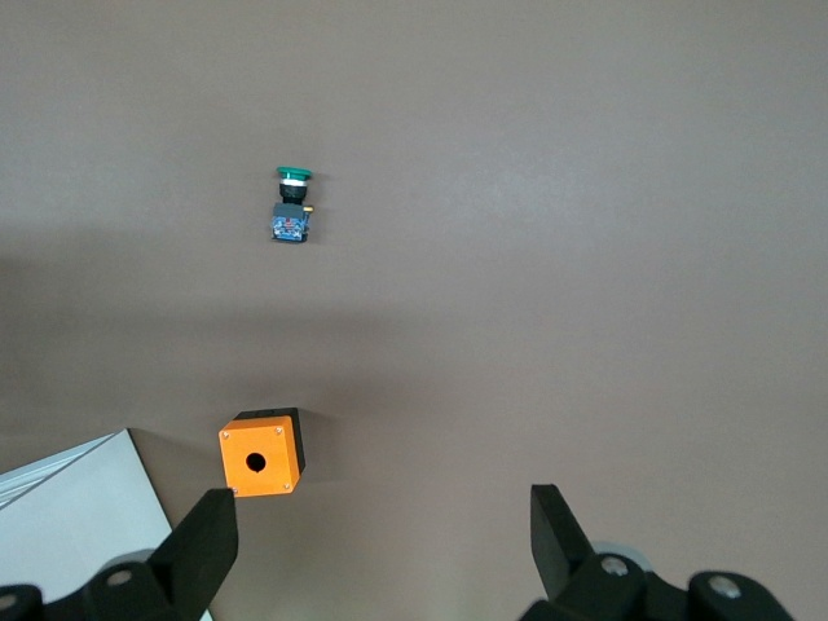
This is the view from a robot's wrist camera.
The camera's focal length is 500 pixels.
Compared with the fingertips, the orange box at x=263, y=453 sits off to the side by fifteen centimetres left.
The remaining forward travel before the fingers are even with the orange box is thirty-six centimetres.
